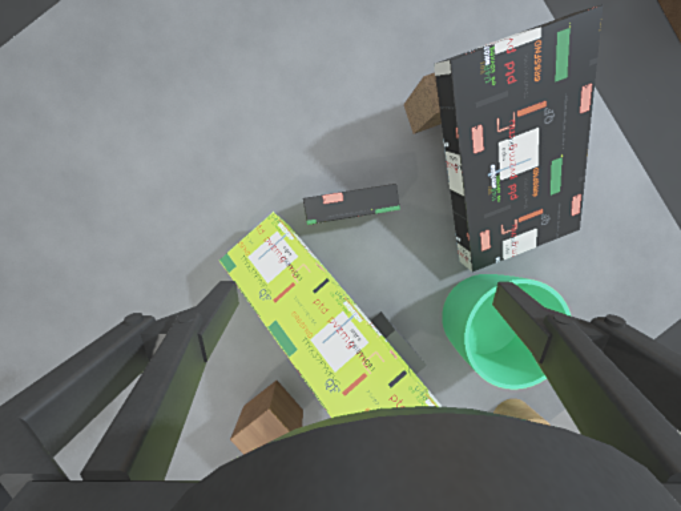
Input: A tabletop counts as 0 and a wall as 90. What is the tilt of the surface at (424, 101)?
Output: about 88°
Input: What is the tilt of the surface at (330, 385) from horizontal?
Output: about 24°
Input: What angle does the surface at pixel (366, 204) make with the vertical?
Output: about 90°
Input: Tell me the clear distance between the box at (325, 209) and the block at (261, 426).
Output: about 17 cm
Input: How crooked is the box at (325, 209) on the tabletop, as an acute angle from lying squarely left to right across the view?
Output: about 9°
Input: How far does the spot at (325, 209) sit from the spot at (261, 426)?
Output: about 20 cm
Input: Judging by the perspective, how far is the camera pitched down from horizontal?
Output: about 83°
